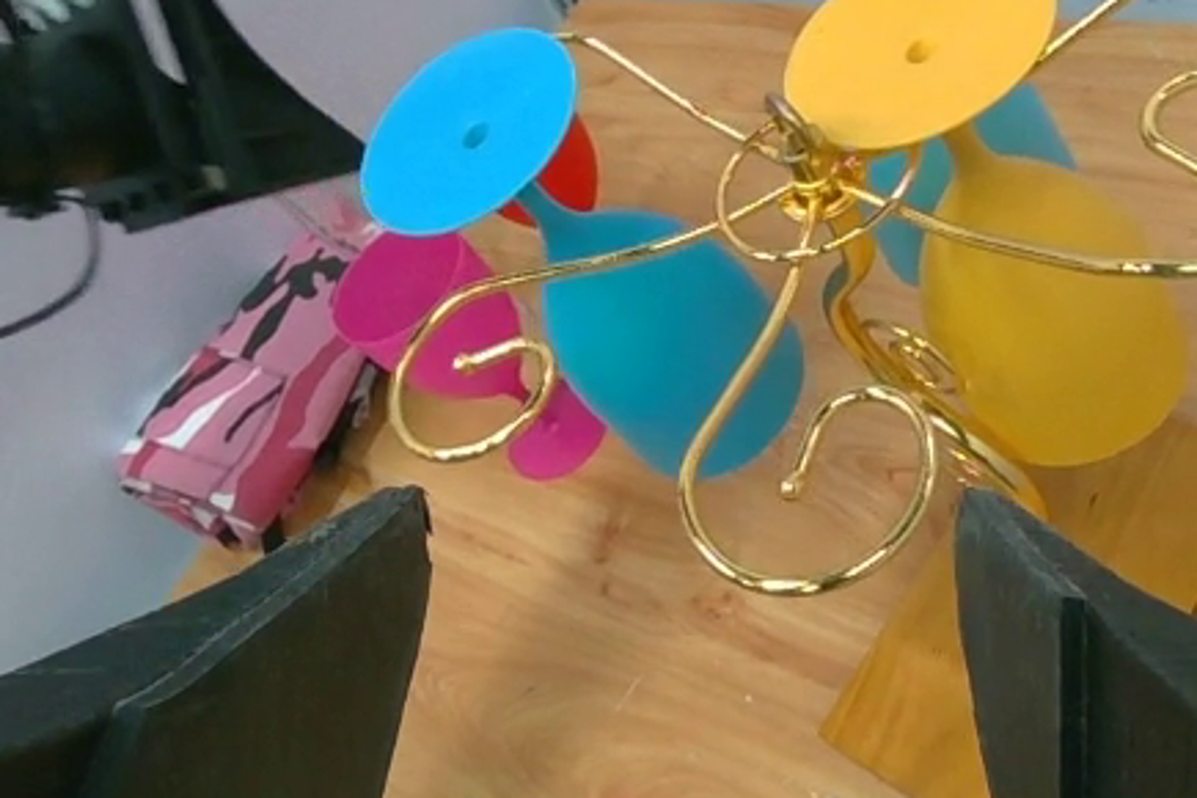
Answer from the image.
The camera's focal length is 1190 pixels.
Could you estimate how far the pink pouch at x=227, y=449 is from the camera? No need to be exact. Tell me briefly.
About 784 millimetres from the camera.
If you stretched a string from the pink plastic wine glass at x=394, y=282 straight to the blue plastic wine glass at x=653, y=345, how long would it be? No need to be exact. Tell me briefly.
It comes to 300 millimetres.
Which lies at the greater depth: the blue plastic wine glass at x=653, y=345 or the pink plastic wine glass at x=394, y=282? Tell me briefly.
The more distant is the pink plastic wine glass.
